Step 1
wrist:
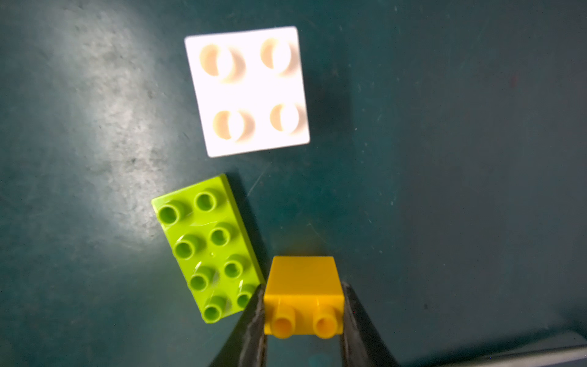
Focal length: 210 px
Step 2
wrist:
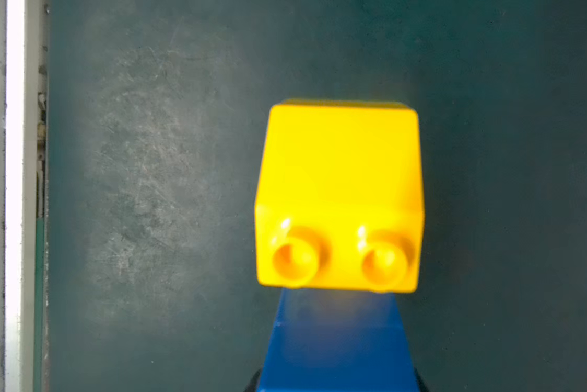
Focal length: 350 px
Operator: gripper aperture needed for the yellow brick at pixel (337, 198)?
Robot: 38 millimetres
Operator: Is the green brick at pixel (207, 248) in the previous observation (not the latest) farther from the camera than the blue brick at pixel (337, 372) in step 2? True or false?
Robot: true
